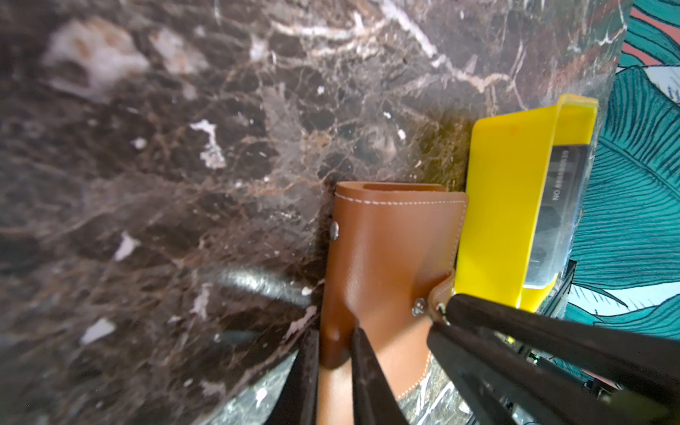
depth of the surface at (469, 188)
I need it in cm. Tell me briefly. The depth is 14.9 centimetres.
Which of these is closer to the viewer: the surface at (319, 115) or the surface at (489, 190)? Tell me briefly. The nearer one is the surface at (319, 115).
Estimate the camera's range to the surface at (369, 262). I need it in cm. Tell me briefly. It's about 8.9 centimetres away.
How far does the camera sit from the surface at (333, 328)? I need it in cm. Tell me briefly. Close to 8.9 centimetres.
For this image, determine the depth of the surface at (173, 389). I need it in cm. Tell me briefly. Around 7.2 centimetres.
